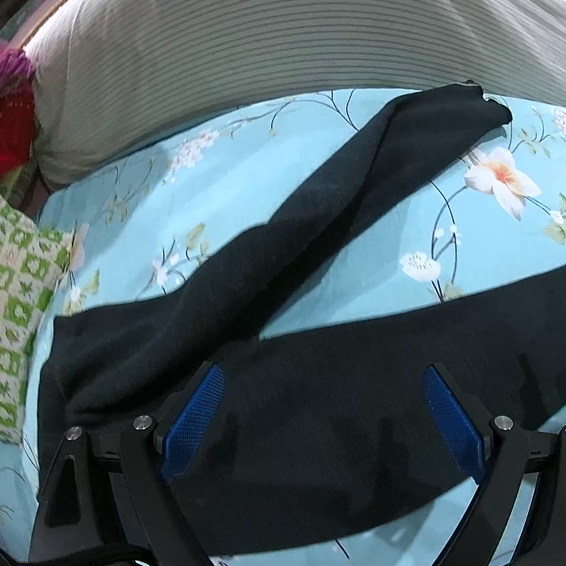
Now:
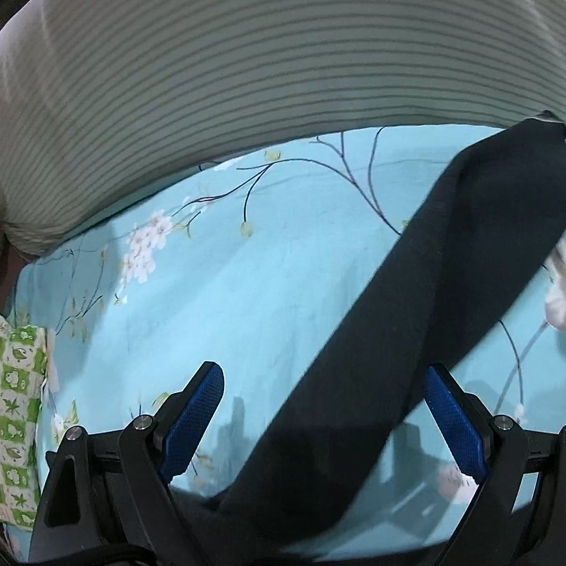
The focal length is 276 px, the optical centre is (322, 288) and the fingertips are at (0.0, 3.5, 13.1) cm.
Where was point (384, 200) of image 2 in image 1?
[354, 118]
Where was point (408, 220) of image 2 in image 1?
[363, 126]
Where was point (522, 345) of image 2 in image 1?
[448, 194]
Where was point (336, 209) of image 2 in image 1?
[327, 122]
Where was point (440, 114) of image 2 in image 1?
[395, 85]
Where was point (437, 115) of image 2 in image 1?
[393, 85]
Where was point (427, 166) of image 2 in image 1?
[381, 104]
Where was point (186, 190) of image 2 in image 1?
[229, 118]
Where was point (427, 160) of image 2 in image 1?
[381, 101]
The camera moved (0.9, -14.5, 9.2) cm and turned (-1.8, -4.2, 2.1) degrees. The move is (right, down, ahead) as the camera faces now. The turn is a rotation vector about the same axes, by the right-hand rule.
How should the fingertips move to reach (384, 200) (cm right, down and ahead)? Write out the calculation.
Same point in image 1: (354, 118)
Lens distortion: too large to triangulate
Estimated depth ≈ 16.5 cm
Right of the camera ≈ 3.9 cm
Down from the camera ≈ -5.5 cm
From the fingertips = (right, down, depth) - fingertips = (3.9, -5.5, 16.5) - (0.0, 3.5, 13.1) = (3.9, -9.0, 3.4) cm
Would the fingertips close on that exact spot? no
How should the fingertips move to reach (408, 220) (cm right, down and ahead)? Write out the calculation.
Same point in image 1: (363, 126)
Lens distortion: too large to triangulate
Estimated depth ≈ 16.1 cm
Right of the camera ≈ 5.3 cm
Down from the camera ≈ -4.1 cm
From the fingertips = (right, down, depth) - fingertips = (5.3, -4.1, 16.1) - (0.0, 3.5, 13.1) = (5.3, -7.6, 3.0) cm
Would the fingertips close on that exact spot? no
